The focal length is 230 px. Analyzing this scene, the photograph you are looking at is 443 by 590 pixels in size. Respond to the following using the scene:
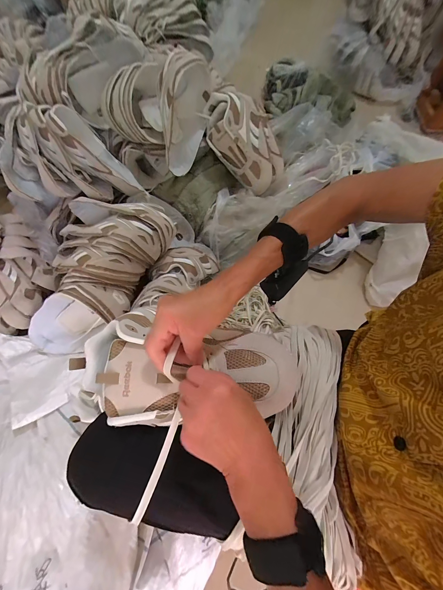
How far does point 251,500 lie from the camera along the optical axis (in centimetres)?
17.5

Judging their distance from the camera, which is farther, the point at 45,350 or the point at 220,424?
the point at 45,350

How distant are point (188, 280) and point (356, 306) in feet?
1.946

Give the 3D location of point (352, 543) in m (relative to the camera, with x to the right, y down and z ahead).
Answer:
(0.143, 0.274, 0.242)

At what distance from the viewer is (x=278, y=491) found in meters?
0.174

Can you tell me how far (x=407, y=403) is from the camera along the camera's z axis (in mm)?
222

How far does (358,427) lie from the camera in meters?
0.254

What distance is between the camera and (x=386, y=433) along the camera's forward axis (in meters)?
0.235

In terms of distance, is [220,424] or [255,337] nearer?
[220,424]

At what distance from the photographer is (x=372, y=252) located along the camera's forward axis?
80.6 cm

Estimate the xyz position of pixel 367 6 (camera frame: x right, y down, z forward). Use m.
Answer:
(0.797, -1.580, 1.320)

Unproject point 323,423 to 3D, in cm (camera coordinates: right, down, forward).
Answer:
(12.3, 15.8, 27.3)

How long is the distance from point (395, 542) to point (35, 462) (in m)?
0.669

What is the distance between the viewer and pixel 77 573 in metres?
0.406

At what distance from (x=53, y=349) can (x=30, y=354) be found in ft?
0.191

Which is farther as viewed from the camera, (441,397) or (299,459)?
(299,459)

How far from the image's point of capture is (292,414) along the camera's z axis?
0.958 feet

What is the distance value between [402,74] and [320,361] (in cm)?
176.1

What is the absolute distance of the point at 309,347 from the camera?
0.316 m

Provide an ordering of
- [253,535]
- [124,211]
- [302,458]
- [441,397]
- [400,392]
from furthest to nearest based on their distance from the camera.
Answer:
[124,211] → [302,458] → [400,392] → [441,397] → [253,535]

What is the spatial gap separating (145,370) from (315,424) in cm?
21.4

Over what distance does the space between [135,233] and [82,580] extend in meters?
0.692

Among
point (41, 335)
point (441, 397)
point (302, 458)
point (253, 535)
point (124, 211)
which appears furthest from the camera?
point (41, 335)
